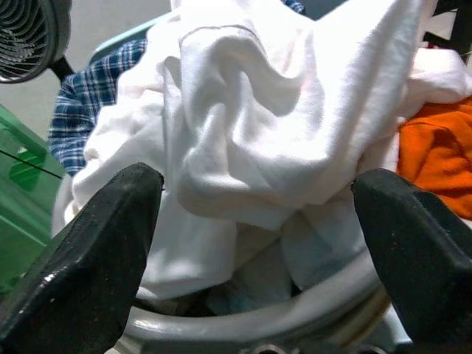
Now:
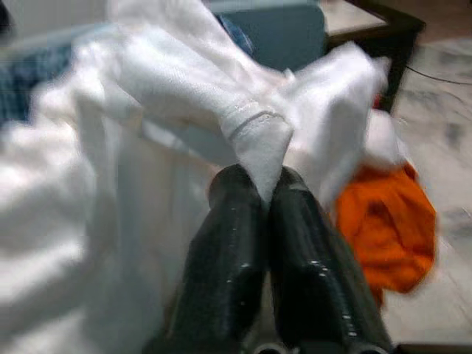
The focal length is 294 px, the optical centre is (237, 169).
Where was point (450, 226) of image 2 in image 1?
out of view
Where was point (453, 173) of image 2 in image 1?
out of view
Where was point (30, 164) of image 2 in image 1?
[124, 126]
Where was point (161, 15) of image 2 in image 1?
out of view
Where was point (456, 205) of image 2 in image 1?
out of view
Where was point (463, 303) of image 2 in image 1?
out of view
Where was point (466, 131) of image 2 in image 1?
out of view
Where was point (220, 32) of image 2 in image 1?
out of view
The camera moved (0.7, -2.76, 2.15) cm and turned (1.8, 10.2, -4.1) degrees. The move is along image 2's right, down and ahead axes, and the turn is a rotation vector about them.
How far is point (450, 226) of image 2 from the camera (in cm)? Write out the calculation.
Same point in image 1: out of view, so can't triangulate
Depth by eye ≈ 80.3 cm
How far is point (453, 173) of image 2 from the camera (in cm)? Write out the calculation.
Same point in image 1: out of view, so can't triangulate
Depth by eye ≈ 88.7 cm
